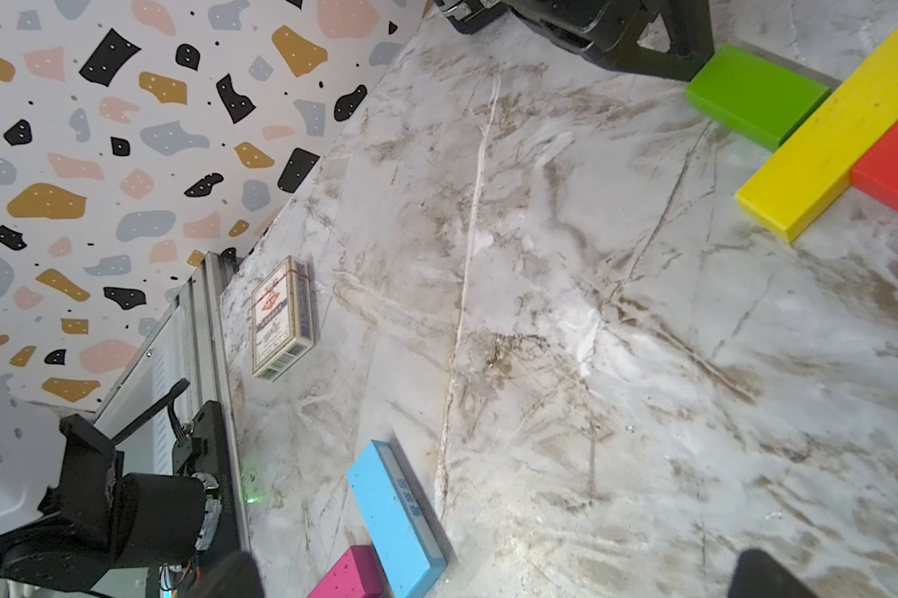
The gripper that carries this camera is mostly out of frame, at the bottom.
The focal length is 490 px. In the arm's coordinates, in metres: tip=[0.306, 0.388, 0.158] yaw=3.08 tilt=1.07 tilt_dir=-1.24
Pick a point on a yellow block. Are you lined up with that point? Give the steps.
Yellow block: pixel (850, 133)
Spot straight below the gripper: (696, 574)
Gap right in the image ≈ 0.095 m
Gap up in the image ≈ 0.151 m
Image right, in the arm's axes = (cos(yaw), sin(yaw)) = (cos(3.08), sin(3.08)) = (-0.998, 0.062)
Image up, in the arm's axes = (-sin(yaw), cos(yaw)) = (-0.062, -0.998)
Move = gap right * image right + gap up * image up = 0.095 * (-0.998, 0.062) + 0.151 * (-0.062, -0.998) = (-0.104, -0.145) m
Goal = tip + move = (0.306, 0.388) + (-0.104, -0.145) = (0.202, 0.243) m
Length of the move = sqrt((-0.104)^2 + (-0.145)^2) = 0.178 m
Lined up (within 0.02 m)? 0.178 >= 0.02, so no
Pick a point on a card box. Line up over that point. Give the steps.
Card box: pixel (282, 316)
Spot straight below the gripper: (696, 574)
Gap right in the image ≈ -0.301 m
Gap up in the image ≈ 0.177 m
Image right, in the arm's axes = (cos(yaw), sin(yaw)) = (cos(3.08), sin(3.08)) = (-0.998, 0.062)
Image up, in the arm's axes = (-sin(yaw), cos(yaw)) = (-0.062, -0.998)
Move = gap right * image right + gap up * image up = -0.301 * (-0.998, 0.062) + 0.177 * (-0.062, -0.998) = (0.289, -0.195) m
Goal = tip + move = (0.306, 0.388) + (0.289, -0.195) = (0.595, 0.193) m
Length of the move = sqrt(0.289^2 + (-0.195)^2) = 0.349 m
Already lined up (within 0.02 m)? 0.349 >= 0.02, so no
